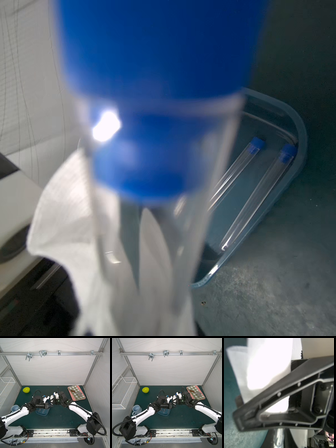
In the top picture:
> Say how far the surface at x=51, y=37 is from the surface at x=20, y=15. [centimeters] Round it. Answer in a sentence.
A straight line from the surface at x=51, y=37 to the surface at x=20, y=15 would be 8 centimeters long.
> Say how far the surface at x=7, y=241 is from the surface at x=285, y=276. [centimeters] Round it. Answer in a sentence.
A straight line from the surface at x=7, y=241 to the surface at x=285, y=276 would be 28 centimeters long.
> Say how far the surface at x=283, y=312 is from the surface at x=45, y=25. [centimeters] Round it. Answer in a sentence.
A straight line from the surface at x=283, y=312 to the surface at x=45, y=25 would be 73 centimeters long.
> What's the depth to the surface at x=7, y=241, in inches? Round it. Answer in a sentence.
From the lens, the surface at x=7, y=241 is about 2 inches away.
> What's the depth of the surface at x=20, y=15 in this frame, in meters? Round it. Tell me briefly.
The depth of the surface at x=20, y=15 is 0.42 meters.
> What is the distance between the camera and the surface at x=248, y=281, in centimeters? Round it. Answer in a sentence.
From the lens, the surface at x=248, y=281 is about 27 centimeters away.
